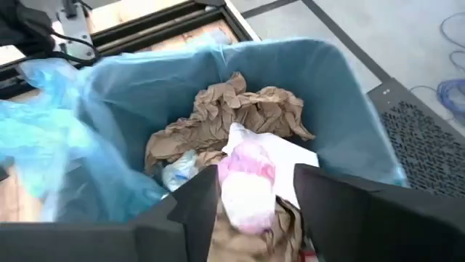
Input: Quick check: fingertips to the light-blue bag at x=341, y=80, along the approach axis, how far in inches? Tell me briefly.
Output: Roughly 3.0 inches.
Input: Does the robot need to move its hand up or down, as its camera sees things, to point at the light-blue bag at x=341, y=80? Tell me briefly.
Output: Shift up.
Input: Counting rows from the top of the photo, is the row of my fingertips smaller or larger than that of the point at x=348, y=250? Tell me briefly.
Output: The row number is smaller for the fingertips.
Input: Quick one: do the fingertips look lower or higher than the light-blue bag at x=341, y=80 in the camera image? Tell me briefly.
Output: The fingertips are lower in the camera image.
